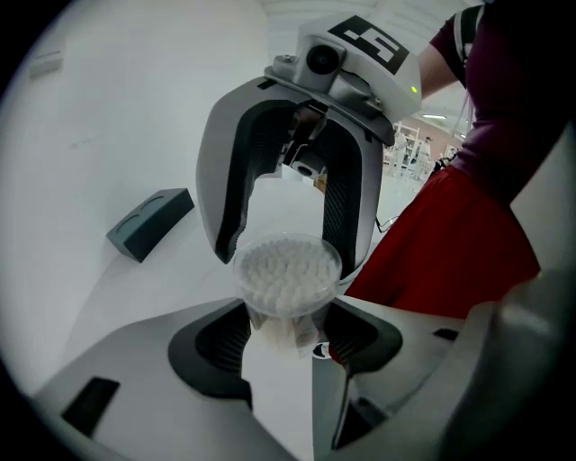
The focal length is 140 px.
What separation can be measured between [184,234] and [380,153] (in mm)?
406

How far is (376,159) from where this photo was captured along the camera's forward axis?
3.69 inches

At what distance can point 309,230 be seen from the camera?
0.311 metres

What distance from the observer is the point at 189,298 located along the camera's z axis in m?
0.184

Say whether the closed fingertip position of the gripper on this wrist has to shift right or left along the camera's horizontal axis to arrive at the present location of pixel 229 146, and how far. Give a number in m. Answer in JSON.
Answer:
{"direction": "left", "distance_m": 0.044}

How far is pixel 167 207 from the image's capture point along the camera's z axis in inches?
11.60

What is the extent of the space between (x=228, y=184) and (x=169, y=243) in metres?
0.333

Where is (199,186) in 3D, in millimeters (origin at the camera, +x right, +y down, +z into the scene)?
(-52, -25, 70)

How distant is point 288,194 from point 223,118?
39.1 centimetres

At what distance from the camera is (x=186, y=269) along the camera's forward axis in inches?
8.86

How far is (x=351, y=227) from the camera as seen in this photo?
90 millimetres

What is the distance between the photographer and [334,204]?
10.4cm

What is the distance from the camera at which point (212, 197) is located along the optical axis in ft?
0.229

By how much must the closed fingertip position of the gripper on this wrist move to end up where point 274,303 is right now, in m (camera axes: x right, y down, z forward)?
(-0.014, -0.023, -0.058)

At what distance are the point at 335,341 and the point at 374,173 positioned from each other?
0.123 metres

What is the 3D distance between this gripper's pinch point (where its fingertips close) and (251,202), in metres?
0.356

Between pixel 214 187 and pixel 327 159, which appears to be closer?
pixel 214 187

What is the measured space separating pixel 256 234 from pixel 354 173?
0.815 ft

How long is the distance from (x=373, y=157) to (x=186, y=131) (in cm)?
69.7

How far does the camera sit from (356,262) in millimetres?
88

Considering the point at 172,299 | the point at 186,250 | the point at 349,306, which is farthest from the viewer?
the point at 186,250

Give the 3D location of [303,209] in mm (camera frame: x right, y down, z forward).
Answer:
(45, -60, 383)

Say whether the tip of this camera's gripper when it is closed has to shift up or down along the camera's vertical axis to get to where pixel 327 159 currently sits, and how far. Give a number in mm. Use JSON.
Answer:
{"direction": "up", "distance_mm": 115}

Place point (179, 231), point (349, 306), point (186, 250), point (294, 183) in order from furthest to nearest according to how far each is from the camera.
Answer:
point (294, 183), point (179, 231), point (186, 250), point (349, 306)

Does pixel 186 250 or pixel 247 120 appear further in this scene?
pixel 186 250

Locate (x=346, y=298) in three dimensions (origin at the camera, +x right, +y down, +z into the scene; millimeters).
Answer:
(36, 43, 76)

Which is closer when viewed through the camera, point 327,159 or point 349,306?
point 349,306
